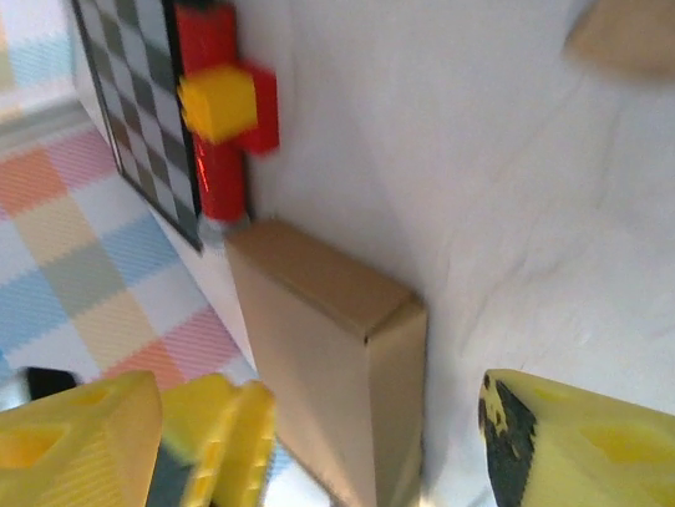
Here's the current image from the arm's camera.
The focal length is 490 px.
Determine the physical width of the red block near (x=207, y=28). 3.9 centimeters.
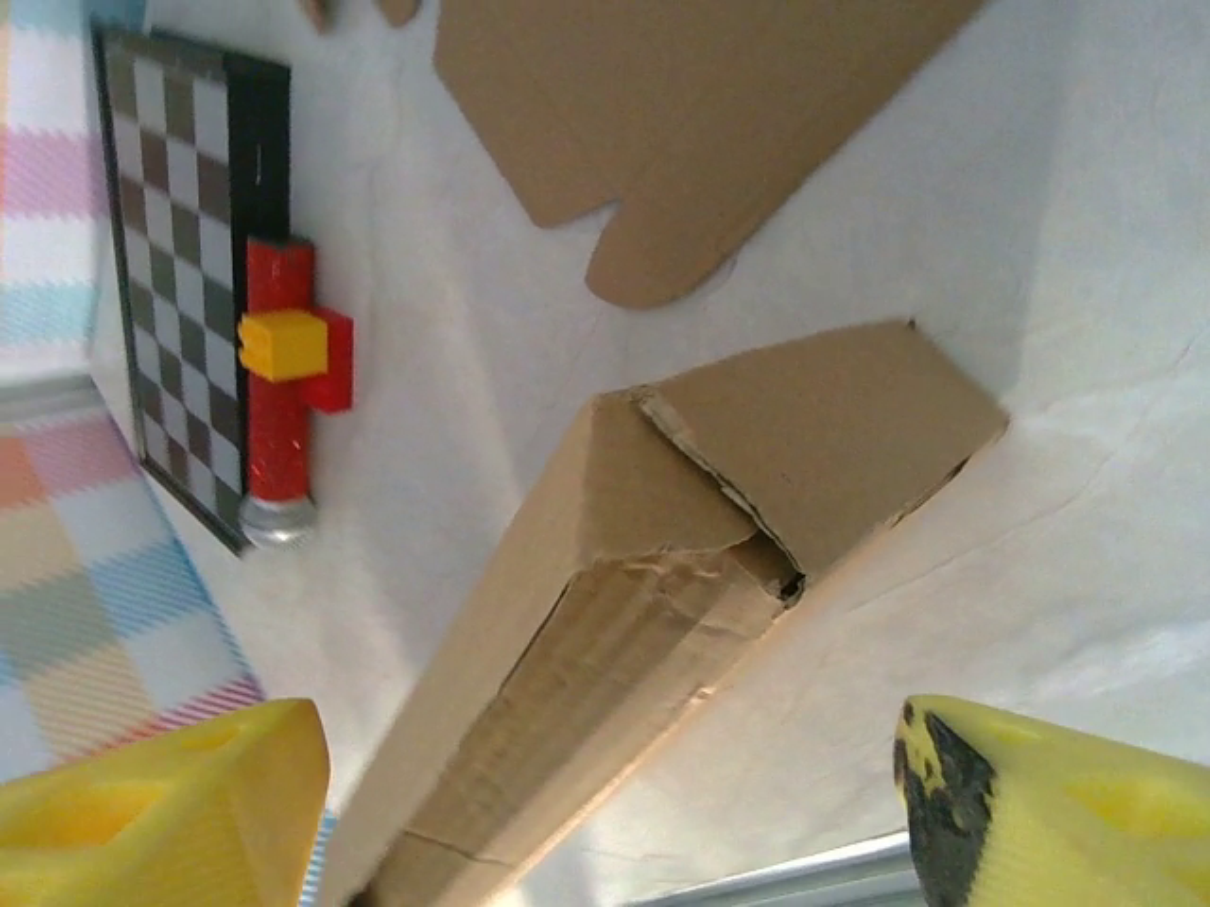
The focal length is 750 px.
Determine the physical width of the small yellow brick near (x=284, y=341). 5.1 centimeters.
